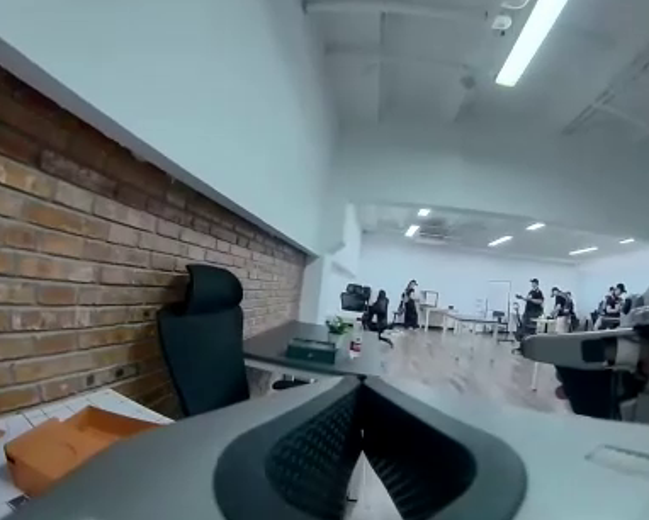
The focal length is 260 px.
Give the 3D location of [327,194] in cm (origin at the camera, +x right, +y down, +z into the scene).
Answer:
(2.0, -72.2, 277.5)

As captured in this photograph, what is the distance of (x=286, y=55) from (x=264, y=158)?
25.02 inches

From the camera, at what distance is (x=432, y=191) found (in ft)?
8.405

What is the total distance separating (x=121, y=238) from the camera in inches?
26.19

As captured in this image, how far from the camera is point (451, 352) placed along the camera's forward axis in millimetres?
4214

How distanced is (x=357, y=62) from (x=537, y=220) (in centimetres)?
254.7

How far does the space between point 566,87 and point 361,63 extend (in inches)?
82.71

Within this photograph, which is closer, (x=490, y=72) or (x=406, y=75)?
(x=490, y=72)

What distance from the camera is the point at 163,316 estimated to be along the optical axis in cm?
74.6

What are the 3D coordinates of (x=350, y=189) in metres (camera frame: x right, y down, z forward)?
(0.281, -0.778, 2.744)

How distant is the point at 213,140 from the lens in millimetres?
815

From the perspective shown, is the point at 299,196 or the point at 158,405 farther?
the point at 299,196

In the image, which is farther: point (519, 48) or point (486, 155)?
point (486, 155)

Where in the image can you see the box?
[72,444]

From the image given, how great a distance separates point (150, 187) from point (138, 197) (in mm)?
58

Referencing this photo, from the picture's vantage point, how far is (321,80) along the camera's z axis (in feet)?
6.215

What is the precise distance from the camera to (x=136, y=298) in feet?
2.433

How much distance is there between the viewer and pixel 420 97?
2342 millimetres
